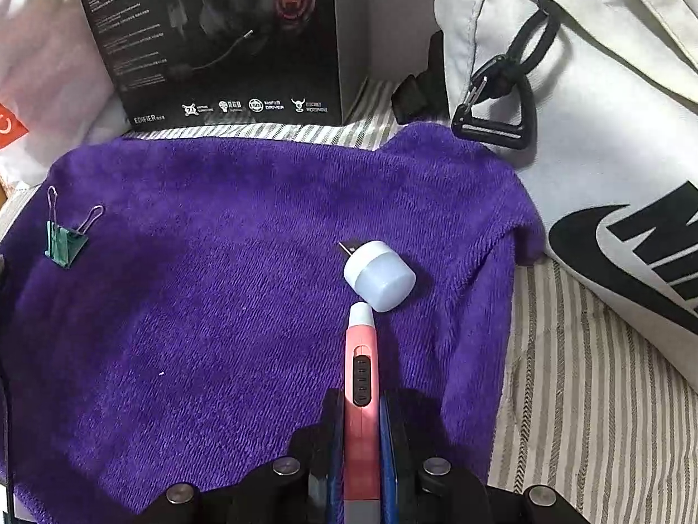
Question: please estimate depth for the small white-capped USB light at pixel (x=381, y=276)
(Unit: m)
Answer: Around 0.132 m.

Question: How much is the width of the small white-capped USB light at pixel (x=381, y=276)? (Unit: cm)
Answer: My estimate is 2.2 cm.

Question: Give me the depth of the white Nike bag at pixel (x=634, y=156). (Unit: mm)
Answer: The camera is 82 mm from the white Nike bag at pixel (x=634, y=156).

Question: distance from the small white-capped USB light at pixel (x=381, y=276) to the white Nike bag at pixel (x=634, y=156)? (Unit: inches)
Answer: approx 4.3 in

